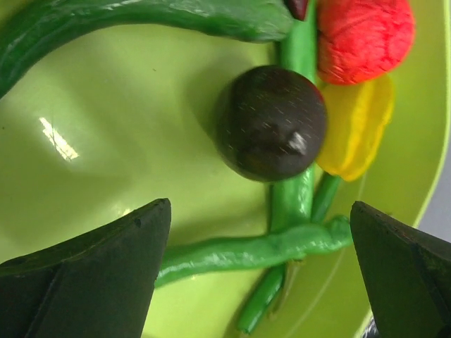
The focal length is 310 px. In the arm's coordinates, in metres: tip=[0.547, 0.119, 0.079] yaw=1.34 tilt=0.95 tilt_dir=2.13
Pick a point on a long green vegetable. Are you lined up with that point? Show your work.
Long green vegetable: pixel (111, 22)
Spot straight below the gripper: (195, 183)
Offset right in the image ≈ -0.045 m
Offset up in the image ≈ 0.083 m
Image right, in the arm's axes = (cos(yaw), sin(yaw)) = (cos(1.34), sin(1.34)) = (0.229, 0.973)
Image up, in the arm's axes = (-sin(yaw), cos(yaw)) = (-0.973, 0.229)
Move = offset right · image right + offset up · image up = -0.045 · (0.229, 0.973) + 0.083 · (-0.973, 0.229) = (-0.091, -0.025) m
Target = tip + move = (0.547, 0.119) + (-0.091, -0.025) = (0.456, 0.094) m
Distance to move = √((-0.091)² + (-0.025)²) = 0.094 m
Lined up (within 0.02 m)? 0.094 ≥ 0.02, so no
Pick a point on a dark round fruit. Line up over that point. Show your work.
Dark round fruit: pixel (273, 123)
Spot straight below the gripper: (195, 183)
Offset right in the image ≈ 0.011 m
Offset up in the image ≈ 0.041 m
Image right, in the arm's axes = (cos(yaw), sin(yaw)) = (cos(1.34), sin(1.34)) = (0.229, 0.973)
Image up, in the arm's axes = (-sin(yaw), cos(yaw)) = (-0.973, 0.229)
Move = offset right · image right + offset up · image up = 0.011 · (0.229, 0.973) + 0.041 · (-0.973, 0.229) = (-0.037, 0.020) m
Target = tip + move = (0.547, 0.119) + (-0.037, 0.020) = (0.510, 0.139) m
Distance to move = √((-0.037)² + 0.020²) = 0.042 m
Lined up already (within 0.02 m)? 0.042 ≥ 0.02, so no
